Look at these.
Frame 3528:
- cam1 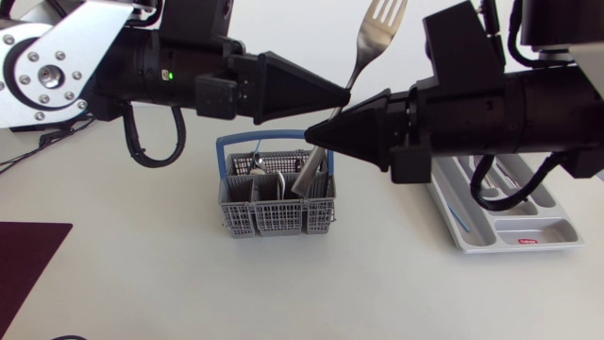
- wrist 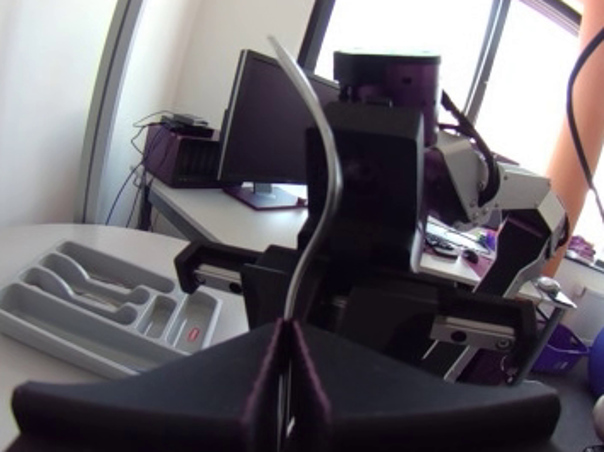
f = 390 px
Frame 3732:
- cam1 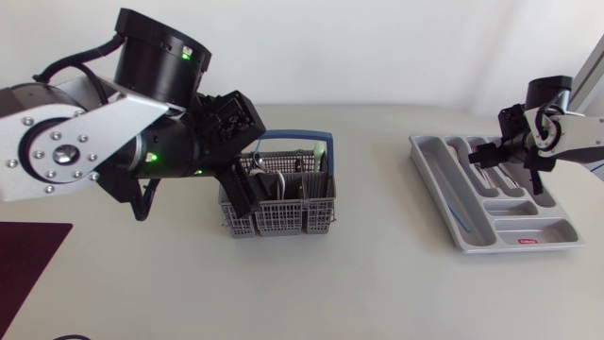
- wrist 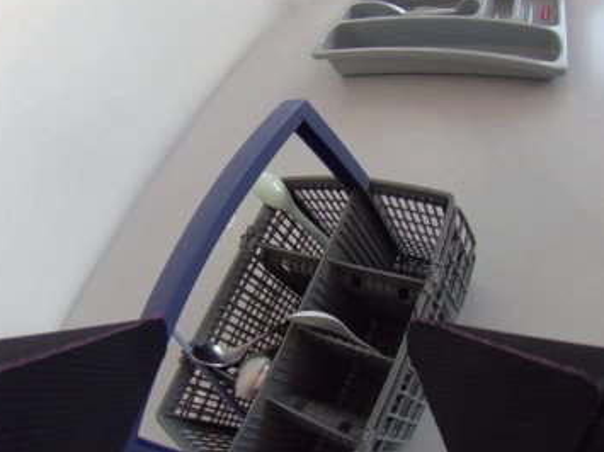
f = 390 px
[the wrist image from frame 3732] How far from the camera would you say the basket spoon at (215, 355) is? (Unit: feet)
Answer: ~0.8 ft
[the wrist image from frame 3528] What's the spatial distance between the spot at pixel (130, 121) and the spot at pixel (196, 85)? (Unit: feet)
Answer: ~2.1 ft
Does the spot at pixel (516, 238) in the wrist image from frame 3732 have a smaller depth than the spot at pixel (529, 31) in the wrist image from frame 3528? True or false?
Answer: true
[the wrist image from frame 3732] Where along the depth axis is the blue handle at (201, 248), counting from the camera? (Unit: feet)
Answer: ~0.5 ft
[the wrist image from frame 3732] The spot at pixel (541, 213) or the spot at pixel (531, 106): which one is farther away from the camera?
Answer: the spot at pixel (531, 106)
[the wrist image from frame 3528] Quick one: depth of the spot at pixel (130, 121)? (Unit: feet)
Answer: ~5.1 ft
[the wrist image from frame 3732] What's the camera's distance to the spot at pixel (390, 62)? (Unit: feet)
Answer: ~1.6 ft
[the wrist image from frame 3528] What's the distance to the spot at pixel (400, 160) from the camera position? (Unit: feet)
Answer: ~0.5 ft
